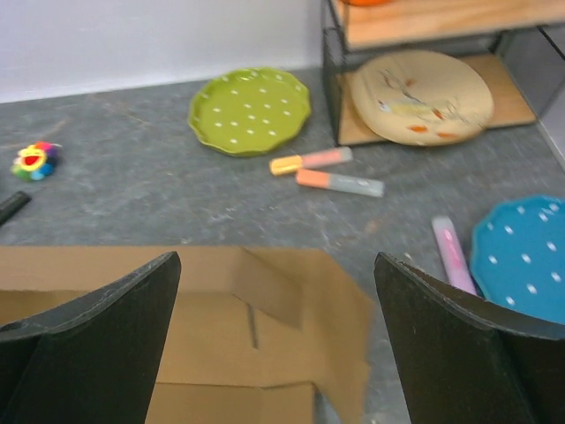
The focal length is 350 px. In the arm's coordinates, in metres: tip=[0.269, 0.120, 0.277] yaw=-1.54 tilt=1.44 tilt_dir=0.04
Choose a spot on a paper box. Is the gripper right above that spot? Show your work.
Paper box: at (248, 357)
Where the gripper would land: (306, 364)
Offset right in the image ≈ -0.056 m
Offset up in the image ≈ 0.003 m
Image right, in the arm's axes = (cos(yaw), sin(yaw)) = (cos(-1.54), sin(-1.54)) = (0.031, -1.000)
Image up, in the arm's axes = (-sin(yaw), cos(yaw)) = (1.000, 0.031)
Move = offset right × image right + offset up × image up = -0.056 × (0.031, -1.000) + 0.003 × (1.000, 0.031) = (0.001, 0.056) m
New position = tip + move = (0.269, 0.120) + (0.001, 0.056) = (0.270, 0.176) m
Distance to move = √(0.001² + 0.056²) = 0.056 m
Lined up (within 0.02 m)? 0.056 ≥ 0.02, so no
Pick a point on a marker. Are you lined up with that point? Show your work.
Marker: at (311, 178)
Where the gripper would land: (306, 364)
Offset right in the image ≈ 0.019 m
Offset up in the image ≈ 0.233 m
Image right, in the arm's axes = (cos(yaw), sin(yaw)) = (cos(-1.54), sin(-1.54)) = (0.031, -1.000)
Image up, in the arm's axes = (-sin(yaw), cos(yaw)) = (1.000, 0.031)
Move = offset right × image right + offset up × image up = 0.019 × (0.031, -1.000) + 0.233 × (1.000, 0.031) = (0.234, -0.012) m
New position = tip + move = (0.269, 0.120) + (0.234, -0.012) = (0.503, 0.108) m
Distance to move = √(0.234² + (-0.012)²) = 0.234 m
Lined up (within 0.02 m)? 0.234 ≥ 0.02, so no
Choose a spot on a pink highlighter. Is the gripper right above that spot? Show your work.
Pink highlighter: at (444, 229)
Where the gripper would land: (306, 364)
Offset right in the image ≈ 0.177 m
Offset up in the image ≈ 0.146 m
Image right, in the arm's axes = (cos(yaw), sin(yaw)) = (cos(-1.54), sin(-1.54)) = (0.031, -1.000)
Image up, in the arm's axes = (-sin(yaw), cos(yaw)) = (1.000, 0.031)
Move = offset right × image right + offset up × image up = 0.177 × (0.031, -1.000) + 0.146 × (1.000, 0.031) = (0.151, -0.172) m
New position = tip + move = (0.269, 0.120) + (0.151, -0.172) = (0.420, -0.052) m
Distance to move = √(0.151² + (-0.172)²) = 0.229 m
Lined up (within 0.02 m)? 0.229 ≥ 0.02, so no
